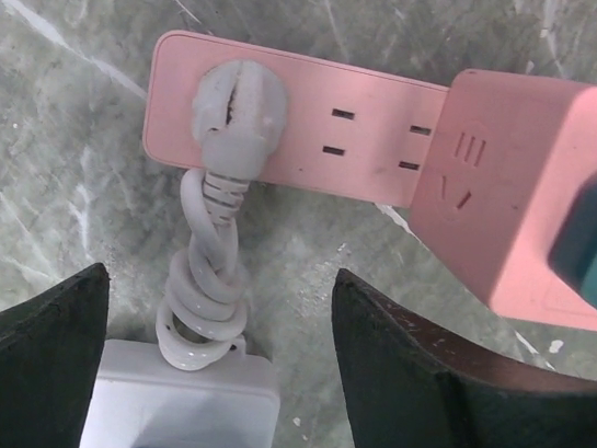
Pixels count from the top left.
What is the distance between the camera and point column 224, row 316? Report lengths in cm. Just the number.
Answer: 16.4
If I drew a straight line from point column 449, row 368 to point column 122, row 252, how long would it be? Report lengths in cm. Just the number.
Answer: 15.0
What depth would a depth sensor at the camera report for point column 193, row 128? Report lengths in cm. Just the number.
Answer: 14.5
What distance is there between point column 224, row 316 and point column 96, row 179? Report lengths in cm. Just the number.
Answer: 7.6
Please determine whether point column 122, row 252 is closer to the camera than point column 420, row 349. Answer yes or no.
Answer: No.
